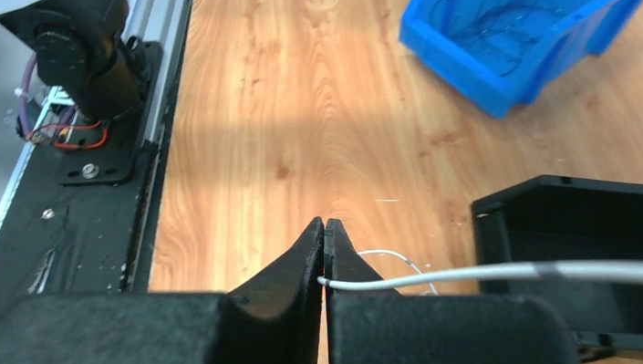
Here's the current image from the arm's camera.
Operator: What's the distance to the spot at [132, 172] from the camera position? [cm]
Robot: 39.3 cm
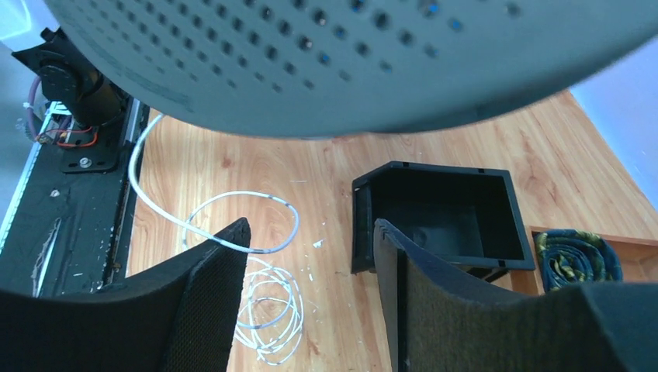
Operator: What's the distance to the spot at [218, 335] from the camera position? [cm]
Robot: 10.2 cm
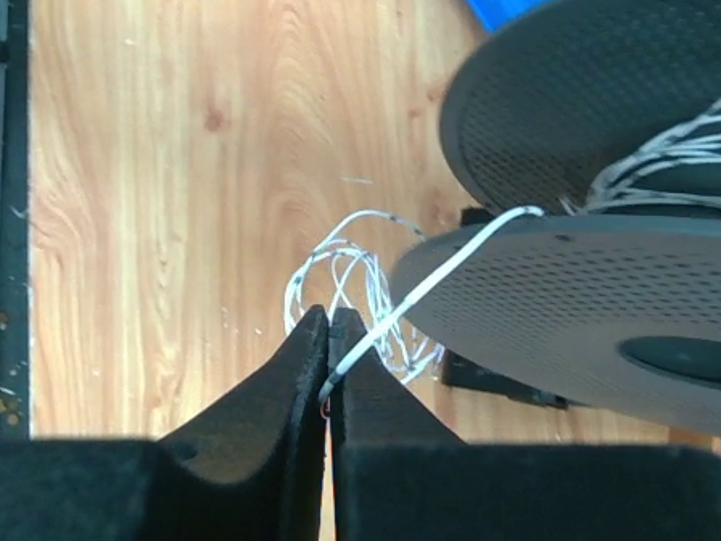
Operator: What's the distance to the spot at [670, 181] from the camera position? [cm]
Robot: 18.6 cm
